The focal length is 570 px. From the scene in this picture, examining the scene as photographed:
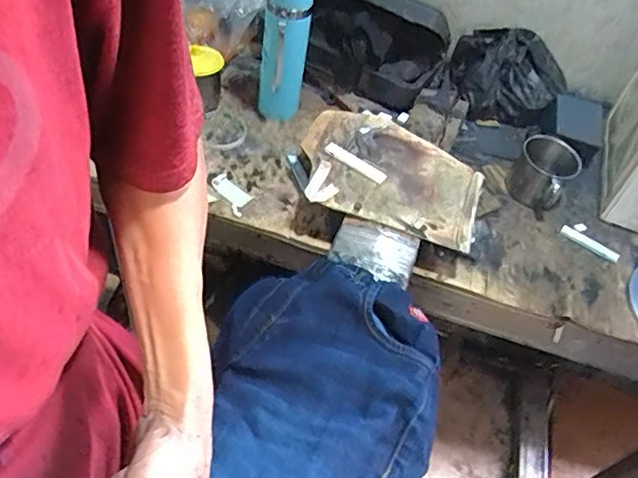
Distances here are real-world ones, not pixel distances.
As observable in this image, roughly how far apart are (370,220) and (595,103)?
1.642 ft

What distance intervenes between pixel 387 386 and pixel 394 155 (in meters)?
0.33

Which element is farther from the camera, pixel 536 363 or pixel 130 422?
pixel 536 363

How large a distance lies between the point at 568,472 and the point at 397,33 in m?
1.11

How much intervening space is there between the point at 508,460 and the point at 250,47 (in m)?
1.14

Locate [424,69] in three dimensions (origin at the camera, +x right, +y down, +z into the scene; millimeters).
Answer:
(158, -252, 846)

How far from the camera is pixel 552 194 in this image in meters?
0.78

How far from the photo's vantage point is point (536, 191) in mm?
797

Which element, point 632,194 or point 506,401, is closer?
point 632,194

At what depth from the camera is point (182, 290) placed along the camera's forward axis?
0.39 metres

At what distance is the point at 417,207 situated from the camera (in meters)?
0.71

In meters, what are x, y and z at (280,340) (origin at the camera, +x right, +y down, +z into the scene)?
(-0.038, 0.100, 0.558)

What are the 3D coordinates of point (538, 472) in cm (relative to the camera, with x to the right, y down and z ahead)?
(52.8, 56.3, 136.3)

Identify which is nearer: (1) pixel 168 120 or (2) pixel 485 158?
(1) pixel 168 120

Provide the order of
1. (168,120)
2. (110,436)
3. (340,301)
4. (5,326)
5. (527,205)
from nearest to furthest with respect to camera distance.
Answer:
1. (5,326)
2. (168,120)
3. (110,436)
4. (340,301)
5. (527,205)

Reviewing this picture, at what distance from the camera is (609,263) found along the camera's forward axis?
0.77m

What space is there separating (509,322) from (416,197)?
0.660 feet

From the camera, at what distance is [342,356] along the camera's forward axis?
545 mm

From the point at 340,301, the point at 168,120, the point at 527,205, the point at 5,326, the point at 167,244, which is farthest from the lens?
the point at 527,205

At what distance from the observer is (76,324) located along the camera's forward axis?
0.36m

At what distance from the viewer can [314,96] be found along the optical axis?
0.91 metres

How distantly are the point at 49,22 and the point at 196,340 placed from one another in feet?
0.71

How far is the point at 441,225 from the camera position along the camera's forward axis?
701 mm
